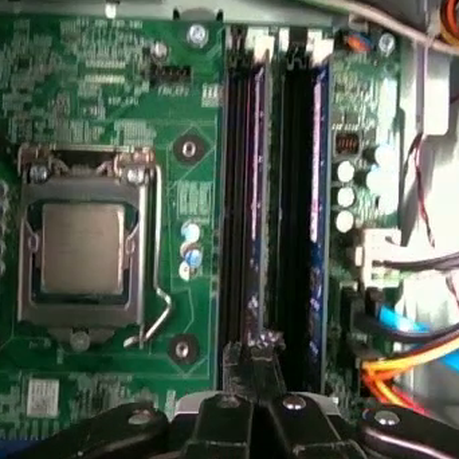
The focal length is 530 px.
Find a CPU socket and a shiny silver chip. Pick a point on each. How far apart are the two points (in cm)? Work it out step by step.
CPU socket: pixel (87, 200), depth: about 19.5 cm
Shiny silver chip: pixel (81, 234), depth: about 19.4 cm
Difference in the image plane: about 1.2 cm
Depth difference = 19.5 - 19.4 = 0.1 cm
Straight-line distance = sqrt(difference in the image plane^2 + depth difference^2) = sqrt(1.2^2 + 0.1^2) = 1.2 cm
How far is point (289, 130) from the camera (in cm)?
19.5
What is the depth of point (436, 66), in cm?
21.1
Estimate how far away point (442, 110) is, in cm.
21.0
